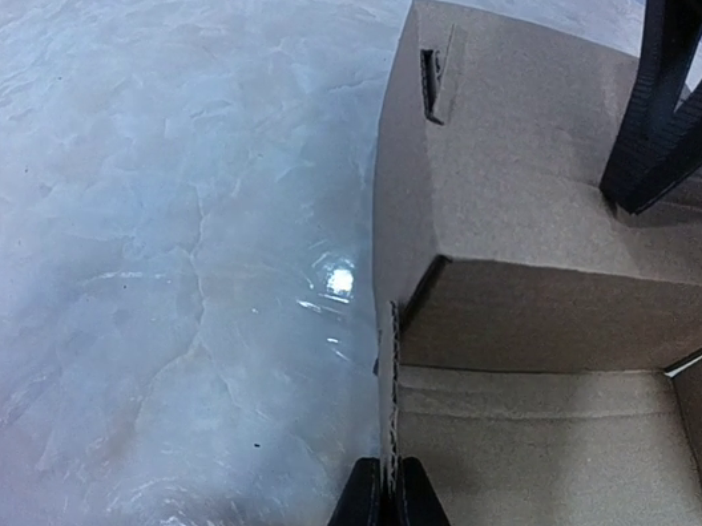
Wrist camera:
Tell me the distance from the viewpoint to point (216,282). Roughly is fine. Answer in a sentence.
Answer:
I'd say 14 cm.
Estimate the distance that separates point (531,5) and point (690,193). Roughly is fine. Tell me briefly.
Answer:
27 cm or so.
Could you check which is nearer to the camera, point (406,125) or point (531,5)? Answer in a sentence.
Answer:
That's point (406,125).
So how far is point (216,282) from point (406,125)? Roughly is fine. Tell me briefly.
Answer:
7 cm
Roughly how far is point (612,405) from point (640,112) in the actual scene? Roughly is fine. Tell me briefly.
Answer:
Roughly 9 cm.
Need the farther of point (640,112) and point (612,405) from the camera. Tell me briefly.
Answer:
Probably point (612,405).
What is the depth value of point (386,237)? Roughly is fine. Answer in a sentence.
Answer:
Its depth is about 13 cm.
